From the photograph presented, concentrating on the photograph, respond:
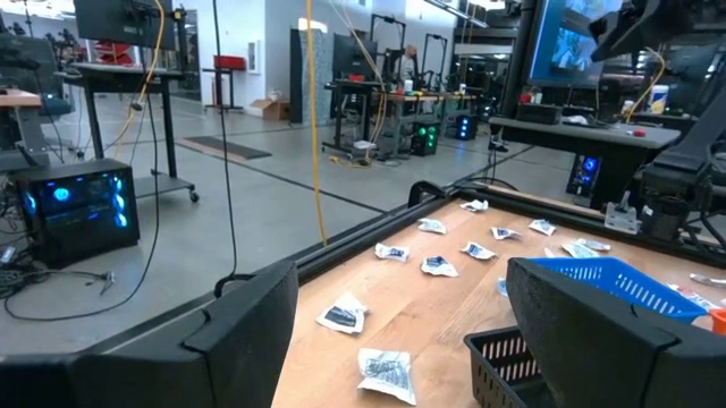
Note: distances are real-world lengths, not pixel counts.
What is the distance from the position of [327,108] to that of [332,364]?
4580mm

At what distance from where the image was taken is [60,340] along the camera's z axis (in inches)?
49.88

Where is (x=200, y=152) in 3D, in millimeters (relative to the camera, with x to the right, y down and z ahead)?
(-1658, -552, 3657)

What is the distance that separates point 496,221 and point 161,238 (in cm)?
189.7

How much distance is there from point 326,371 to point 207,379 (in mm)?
275

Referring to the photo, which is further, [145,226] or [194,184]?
[194,184]

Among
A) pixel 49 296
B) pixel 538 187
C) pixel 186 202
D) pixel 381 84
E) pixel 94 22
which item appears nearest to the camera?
pixel 49 296

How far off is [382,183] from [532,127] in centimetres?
210.5

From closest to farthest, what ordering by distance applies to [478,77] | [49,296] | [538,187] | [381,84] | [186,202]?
[49,296], [186,202], [538,187], [381,84], [478,77]

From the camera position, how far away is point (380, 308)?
0.400 meters

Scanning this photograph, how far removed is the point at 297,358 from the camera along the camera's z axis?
32.0 centimetres

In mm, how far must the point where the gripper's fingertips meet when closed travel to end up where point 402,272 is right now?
375

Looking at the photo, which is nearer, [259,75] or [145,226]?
[145,226]

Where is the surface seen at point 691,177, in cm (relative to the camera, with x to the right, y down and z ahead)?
(52.7, -4.9, 58.8)

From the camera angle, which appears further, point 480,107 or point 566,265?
point 480,107

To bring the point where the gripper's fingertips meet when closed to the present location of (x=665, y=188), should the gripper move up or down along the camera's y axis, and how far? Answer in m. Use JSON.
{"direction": "up", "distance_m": 0.051}

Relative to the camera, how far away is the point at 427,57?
4518 millimetres

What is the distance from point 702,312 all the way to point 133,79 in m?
2.528

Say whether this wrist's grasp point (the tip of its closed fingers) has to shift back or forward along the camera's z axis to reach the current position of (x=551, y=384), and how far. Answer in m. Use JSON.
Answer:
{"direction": "back", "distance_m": 0.025}

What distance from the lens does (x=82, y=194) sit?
1.695 metres

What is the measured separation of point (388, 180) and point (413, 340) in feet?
9.505

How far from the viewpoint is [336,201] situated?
8.778ft

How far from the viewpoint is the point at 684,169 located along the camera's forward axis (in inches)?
23.37

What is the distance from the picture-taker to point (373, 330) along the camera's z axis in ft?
1.194

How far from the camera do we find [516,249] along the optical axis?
1.908ft

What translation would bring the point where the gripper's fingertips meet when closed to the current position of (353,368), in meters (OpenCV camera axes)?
(-0.021, 0.120, 0.205)

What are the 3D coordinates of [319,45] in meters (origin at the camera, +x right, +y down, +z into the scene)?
(-0.553, -1.913, 4.328)
